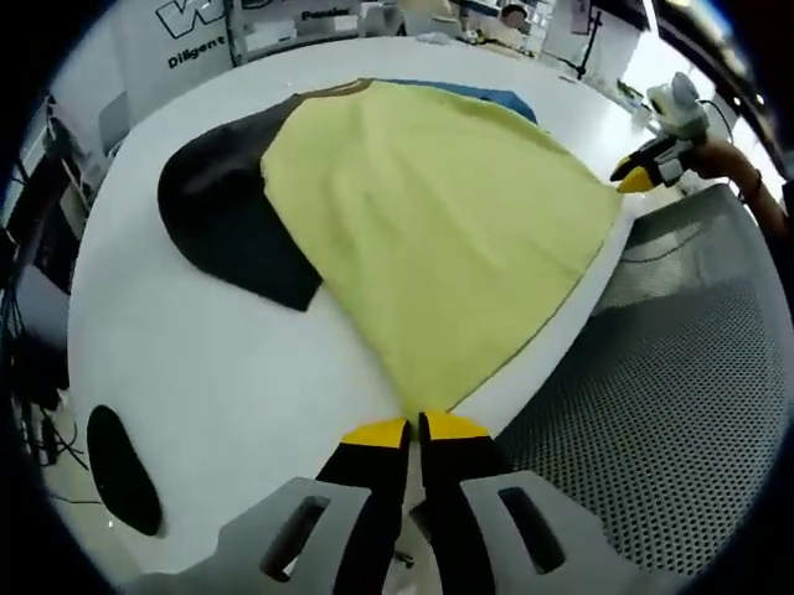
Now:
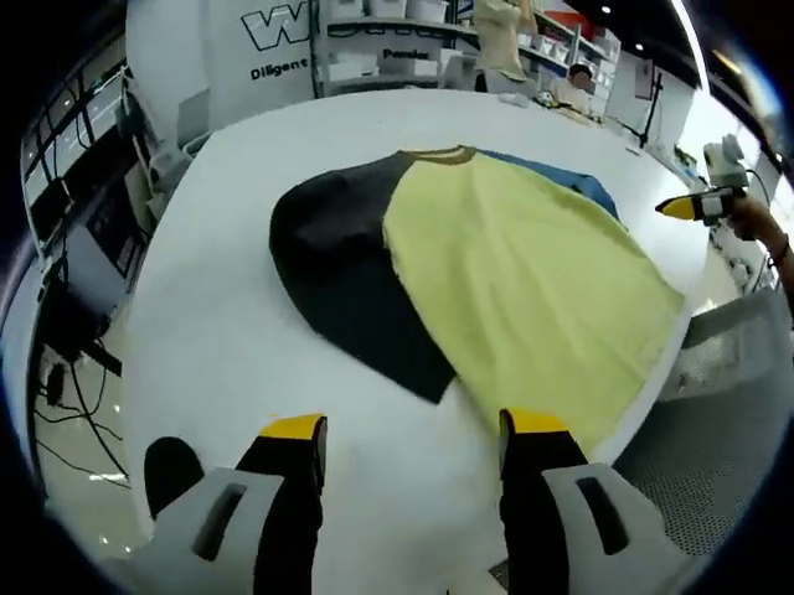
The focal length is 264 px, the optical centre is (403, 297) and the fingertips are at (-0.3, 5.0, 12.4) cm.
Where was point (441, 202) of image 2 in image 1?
[325, 130]
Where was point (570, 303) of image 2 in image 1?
[469, 197]
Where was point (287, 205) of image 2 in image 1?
[174, 163]
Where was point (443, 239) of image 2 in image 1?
[323, 161]
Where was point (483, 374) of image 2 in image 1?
[345, 273]
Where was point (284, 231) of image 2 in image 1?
[170, 188]
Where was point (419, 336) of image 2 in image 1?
[287, 250]
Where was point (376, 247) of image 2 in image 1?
[256, 179]
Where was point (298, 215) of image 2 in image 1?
[184, 169]
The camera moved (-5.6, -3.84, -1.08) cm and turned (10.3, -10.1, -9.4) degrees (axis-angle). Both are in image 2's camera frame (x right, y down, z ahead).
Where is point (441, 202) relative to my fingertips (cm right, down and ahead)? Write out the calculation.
Same point in image 1: (325, 130)
Lens distortion: too large to triangulate
Estimated depth ≈ 28.7 cm
Right of the camera ≈ 4.4 cm
Down from the camera ≈ -10.9 cm
From the fingertips = (right, down, depth) - fingertips = (4.4, -10.9, 28.7) - (-0.3, 5.0, 12.4) = (4.7, -15.9, 16.3) cm
Would the fingertips close on that exact spot? no
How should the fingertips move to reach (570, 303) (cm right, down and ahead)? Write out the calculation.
Same point in image 1: (469, 197)
Lens distortion: too large to triangulate
Estimated depth ≈ 21.0 cm
Right of the camera ≈ 15.5 cm
Down from the camera ≈ 0.5 cm
From the fingertips = (right, down, depth) - fingertips = (15.5, 0.5, 21.0) - (-0.3, 5.0, 12.4) = (15.8, -4.5, 8.6) cm
Would the fingertips close on that exact spot? no
